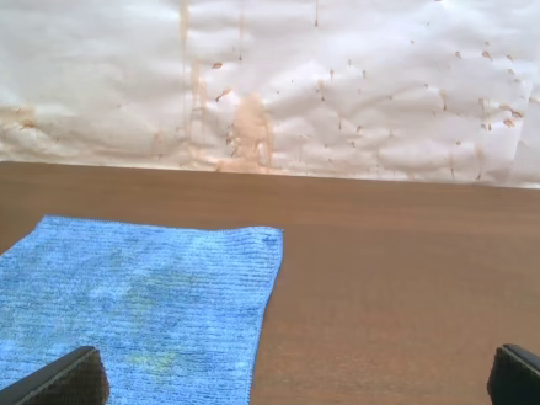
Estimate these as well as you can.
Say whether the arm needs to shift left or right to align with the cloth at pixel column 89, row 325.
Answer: Left.
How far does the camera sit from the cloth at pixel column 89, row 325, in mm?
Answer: 334 mm.
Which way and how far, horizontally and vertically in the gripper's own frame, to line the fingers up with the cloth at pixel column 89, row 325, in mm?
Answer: 180 mm left, then 152 mm down.
